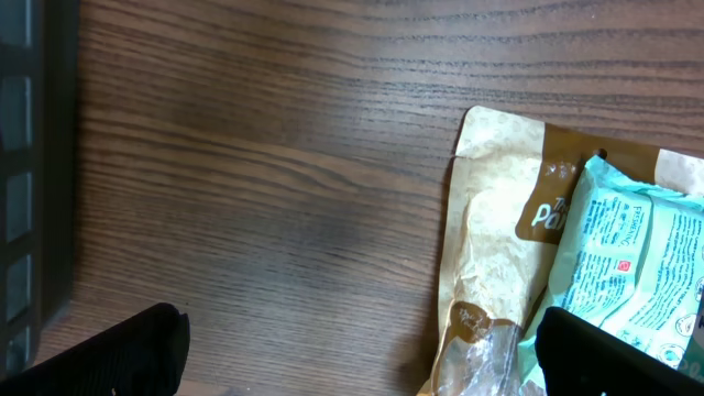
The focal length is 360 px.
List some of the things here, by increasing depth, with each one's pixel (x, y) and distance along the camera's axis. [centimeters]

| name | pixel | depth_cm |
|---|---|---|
| dark gray plastic crate | [39, 37] | 13.6 |
| light blue wipes packet | [629, 262] | 17.4 |
| brown paper bag | [514, 177] | 18.7 |

